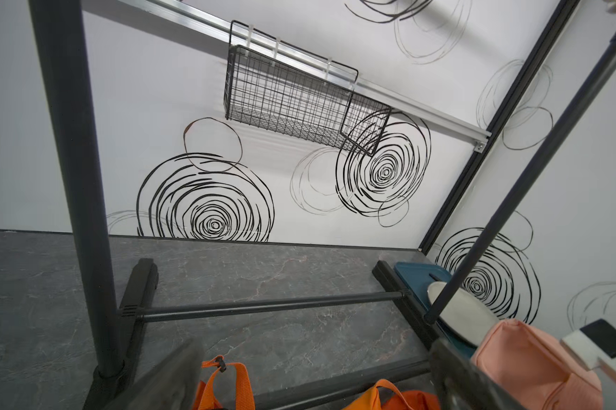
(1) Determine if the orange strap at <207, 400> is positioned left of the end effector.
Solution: yes
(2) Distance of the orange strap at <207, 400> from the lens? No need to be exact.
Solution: The camera is 26 cm from the orange strap at <207, 400>.
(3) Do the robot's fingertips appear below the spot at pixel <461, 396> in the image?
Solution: No.
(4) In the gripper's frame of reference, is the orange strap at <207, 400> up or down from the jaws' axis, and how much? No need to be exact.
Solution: 20 cm down in the wrist view.
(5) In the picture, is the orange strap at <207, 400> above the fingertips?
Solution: No.
